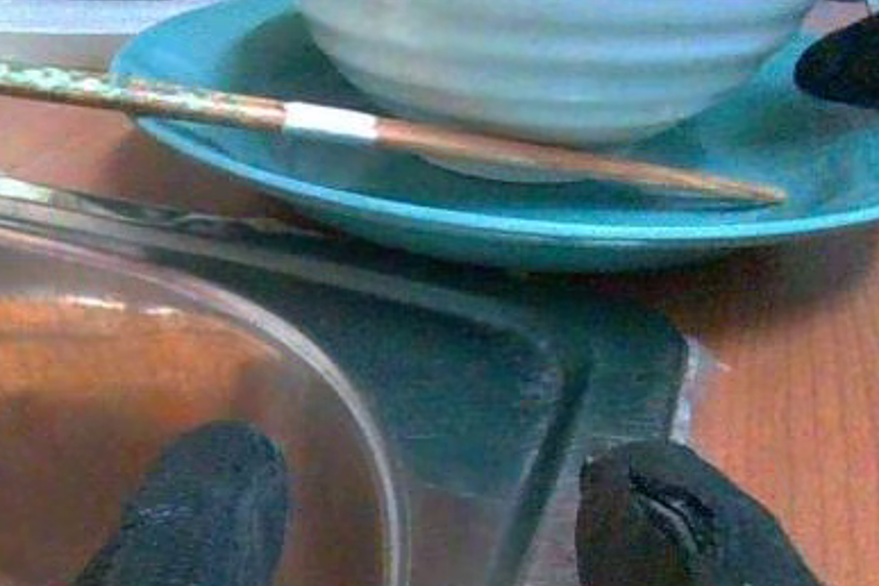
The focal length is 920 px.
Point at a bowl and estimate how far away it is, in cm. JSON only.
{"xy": [578, 19], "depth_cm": 20.4}
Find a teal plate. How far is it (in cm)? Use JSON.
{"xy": [850, 166], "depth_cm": 24.9}
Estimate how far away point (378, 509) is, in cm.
16.4
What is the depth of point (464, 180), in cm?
25.3
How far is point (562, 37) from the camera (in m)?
0.208
